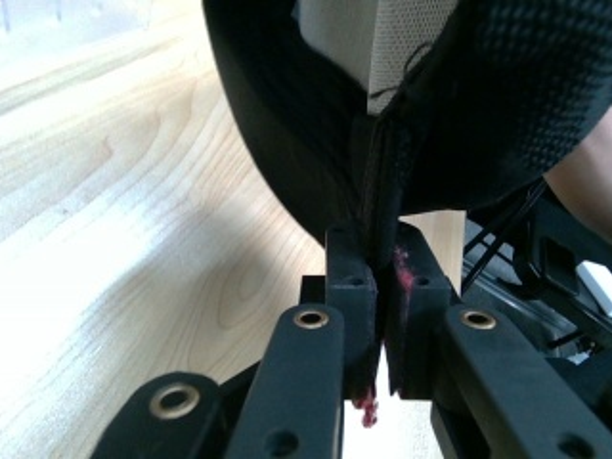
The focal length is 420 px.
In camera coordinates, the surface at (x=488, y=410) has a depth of 5.4 cm.
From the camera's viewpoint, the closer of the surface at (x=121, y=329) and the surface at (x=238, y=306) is the surface at (x=121, y=329).
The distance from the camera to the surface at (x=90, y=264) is 21.5 cm.
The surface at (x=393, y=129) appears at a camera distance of 7.7 cm.
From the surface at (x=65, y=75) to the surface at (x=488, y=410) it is 33.9 cm.
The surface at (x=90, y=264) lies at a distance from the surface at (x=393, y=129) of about 18.9 cm.
